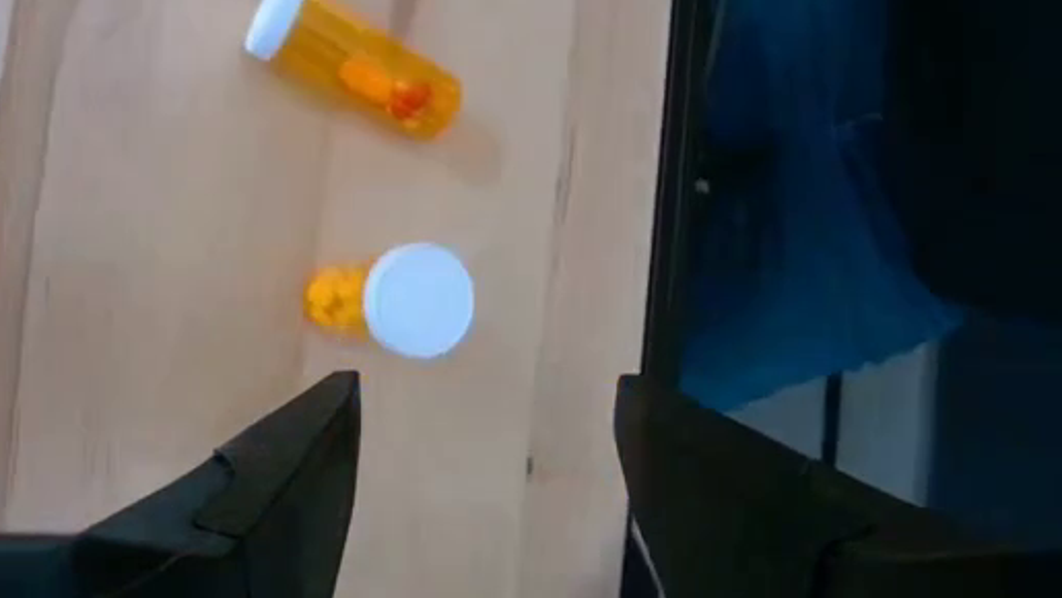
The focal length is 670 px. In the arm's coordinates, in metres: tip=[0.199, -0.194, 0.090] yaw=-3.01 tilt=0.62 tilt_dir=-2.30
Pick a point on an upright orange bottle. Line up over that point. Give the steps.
Upright orange bottle: pixel (392, 300)
Going straight down, the gripper lands at: (300, 365)
Offset right in the image: about 0.004 m
Offset up in the image: about 0.020 m
Image right, in the arm's axes = (cos(yaw), sin(yaw)) = (cos(-3.01), sin(-3.01)) = (-0.991, -0.131)
Image up, in the arm's axes = (-sin(yaw), cos(yaw)) = (0.131, -0.991)
Move = offset right * image right + offset up * image up = 0.004 * (-0.991, -0.131) + 0.020 * (0.131, -0.991) = (-0.001, -0.020) m
New position = tip + move = (0.199, -0.194) + (-0.001, -0.020) = (0.198, -0.214) m
Length of the move = sqrt((-0.001)^2 + (-0.020)^2) = 0.02002 m
Lined up to begin with (within 0.02 m)? 0.02002 >= 0.02, so no
